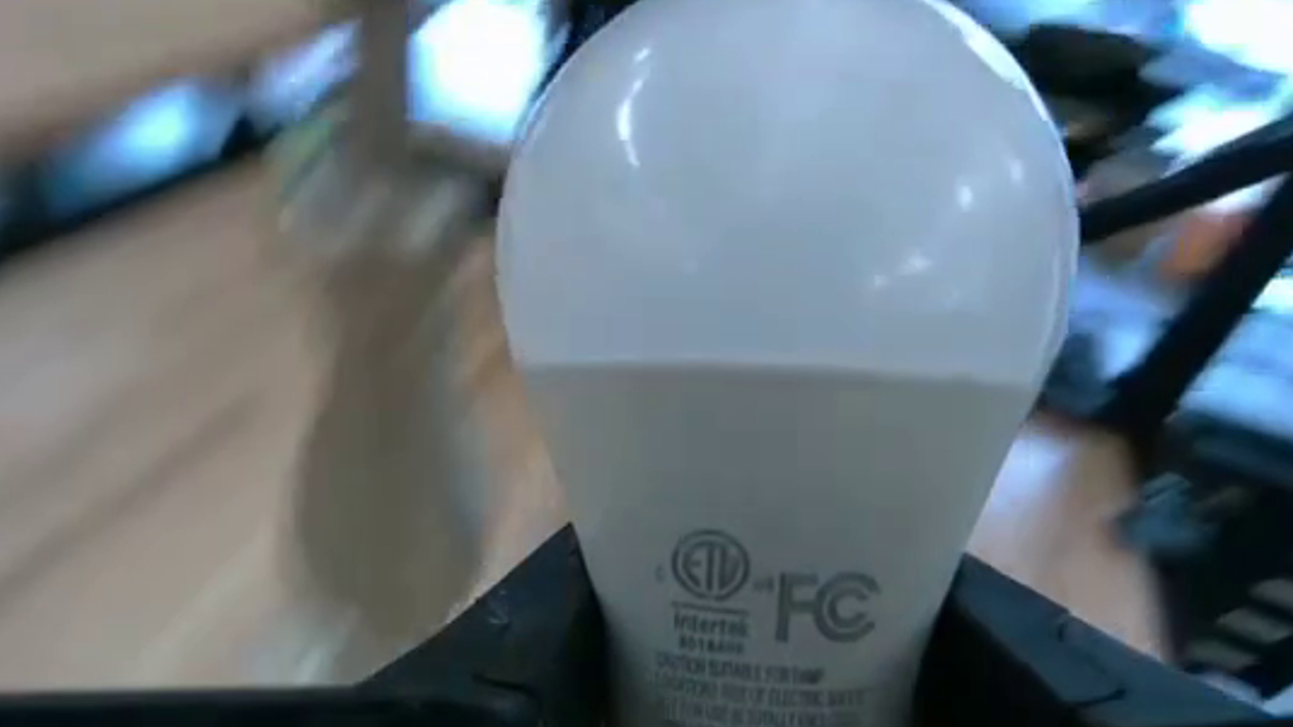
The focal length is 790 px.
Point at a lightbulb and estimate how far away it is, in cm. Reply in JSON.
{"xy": [791, 218], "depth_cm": 5.9}
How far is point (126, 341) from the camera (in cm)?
46.1
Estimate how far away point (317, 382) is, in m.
0.473
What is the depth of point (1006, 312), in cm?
6.2
